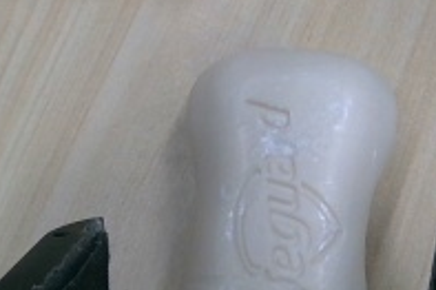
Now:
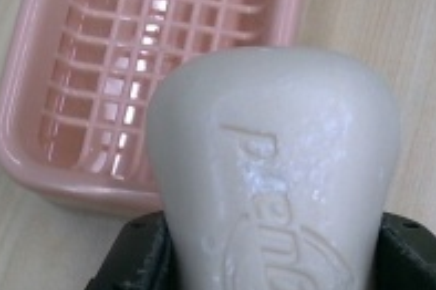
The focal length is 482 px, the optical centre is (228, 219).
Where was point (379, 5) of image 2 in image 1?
out of view
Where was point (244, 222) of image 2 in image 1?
moved
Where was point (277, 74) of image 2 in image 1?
moved
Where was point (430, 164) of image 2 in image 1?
out of view
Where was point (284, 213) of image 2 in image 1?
moved
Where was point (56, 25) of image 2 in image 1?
out of view
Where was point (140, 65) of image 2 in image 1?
out of view
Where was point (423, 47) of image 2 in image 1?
out of view
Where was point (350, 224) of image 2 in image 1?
moved
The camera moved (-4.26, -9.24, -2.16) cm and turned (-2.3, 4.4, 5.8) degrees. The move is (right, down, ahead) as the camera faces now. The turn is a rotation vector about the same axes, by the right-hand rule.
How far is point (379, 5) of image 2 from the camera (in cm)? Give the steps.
Match in image 1: out of view, so can't triangulate
Depth ≈ 17.8 cm
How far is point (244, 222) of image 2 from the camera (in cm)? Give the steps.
Match in image 1: it moved, so can't triangulate
Depth ≈ 7.4 cm
